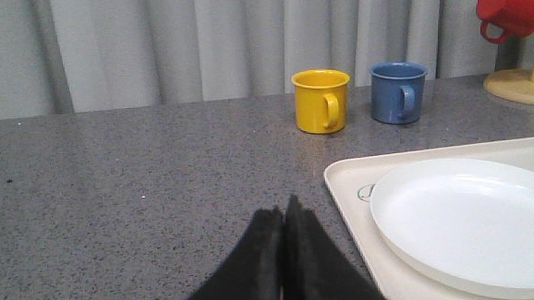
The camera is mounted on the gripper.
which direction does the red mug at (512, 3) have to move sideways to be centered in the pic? left
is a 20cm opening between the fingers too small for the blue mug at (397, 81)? no
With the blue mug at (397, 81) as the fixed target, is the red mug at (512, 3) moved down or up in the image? down
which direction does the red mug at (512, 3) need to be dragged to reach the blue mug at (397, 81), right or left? left
